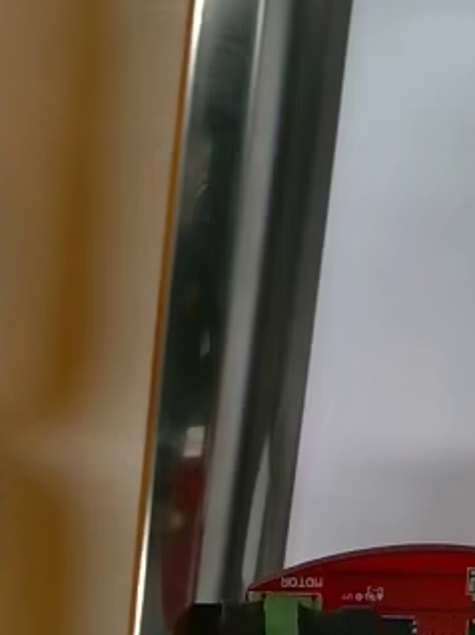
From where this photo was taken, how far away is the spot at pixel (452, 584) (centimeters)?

Around 12.0 centimeters

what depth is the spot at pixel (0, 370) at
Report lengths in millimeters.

Around 171 millimeters

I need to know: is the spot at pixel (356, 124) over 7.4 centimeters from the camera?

Yes

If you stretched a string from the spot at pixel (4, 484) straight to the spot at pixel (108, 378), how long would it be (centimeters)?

Around 3.6 centimeters

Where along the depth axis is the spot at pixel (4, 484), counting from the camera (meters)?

Around 0.180 meters

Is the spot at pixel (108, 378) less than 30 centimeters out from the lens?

Yes

